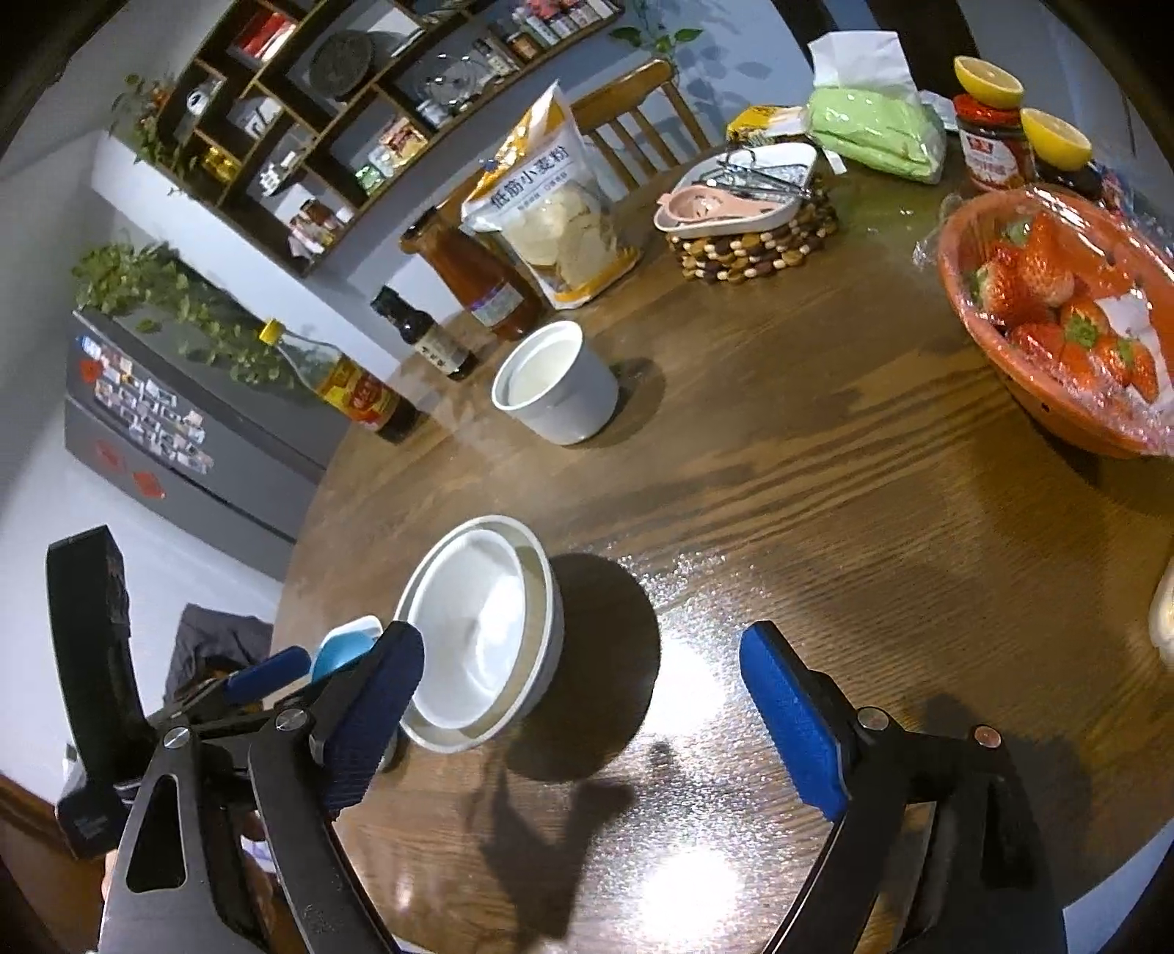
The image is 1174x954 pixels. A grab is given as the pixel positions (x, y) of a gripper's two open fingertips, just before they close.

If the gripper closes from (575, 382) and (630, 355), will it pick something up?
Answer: Yes

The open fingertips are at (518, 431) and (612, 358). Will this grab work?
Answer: Yes

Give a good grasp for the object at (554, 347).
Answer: [[517, 429], [601, 346]]

